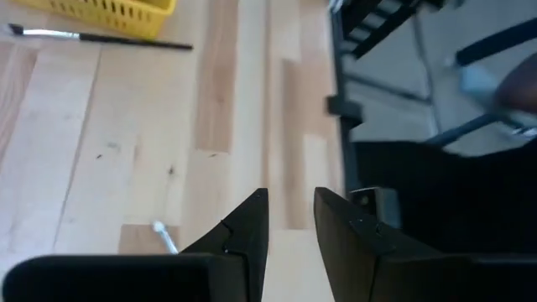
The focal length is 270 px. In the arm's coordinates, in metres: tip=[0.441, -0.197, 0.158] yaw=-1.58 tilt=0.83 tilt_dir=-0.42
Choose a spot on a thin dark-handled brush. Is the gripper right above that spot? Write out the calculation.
Thin dark-handled brush: pixel (15, 28)
Spot straight below the gripper: (210, 238)
Gap right in the picture: about -0.186 m
Gap up in the picture: about 0.167 m
Picture right, in the arm's axes = (cos(yaw), sin(yaw)) = (cos(-1.58), sin(-1.58)) = (-0.009, -1.000)
Picture up, in the arm's axes = (-sin(yaw), cos(yaw)) = (1.000, -0.009)
Move = gap right * picture right + gap up * picture up = -0.186 * (-0.009, -1.000) + 0.167 * (1.000, -0.009) = (0.169, 0.184) m
Target = tip + move = (0.441, -0.197) + (0.169, 0.184) = (0.610, -0.013) m
Length of the move = sqrt(0.169^2 + 0.184^2) = 0.250 m
Lined up (within 0.02 m)? 0.250 >= 0.02, so no
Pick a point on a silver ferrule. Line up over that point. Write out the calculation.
Silver ferrule: pixel (38, 33)
Spot straight below the gripper: (210, 238)
Gap right in the picture: about -0.172 m
Gap up in the picture: about 0.169 m
Picture right, in the arm's axes = (cos(yaw), sin(yaw)) = (cos(-1.58), sin(-1.58)) = (-0.009, -1.000)
Picture up, in the arm's axes = (-sin(yaw), cos(yaw)) = (1.000, -0.009)
Move = gap right * picture right + gap up * picture up = -0.172 * (-0.009, -1.000) + 0.169 * (1.000, -0.009) = (0.171, 0.170) m
Target = tip + move = (0.441, -0.197) + (0.171, 0.170) = (0.612, -0.027) m
Length of the move = sqrt(0.171^2 + 0.170^2) = 0.241 m
Lined up before the move (within 0.02 m)? 0.241 >= 0.02, so no
